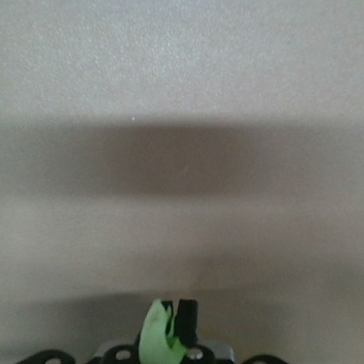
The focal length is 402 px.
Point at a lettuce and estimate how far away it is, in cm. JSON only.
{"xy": [156, 348], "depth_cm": 12.2}
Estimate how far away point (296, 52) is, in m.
0.150
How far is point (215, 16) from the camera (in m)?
0.147
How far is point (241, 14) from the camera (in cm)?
14.7
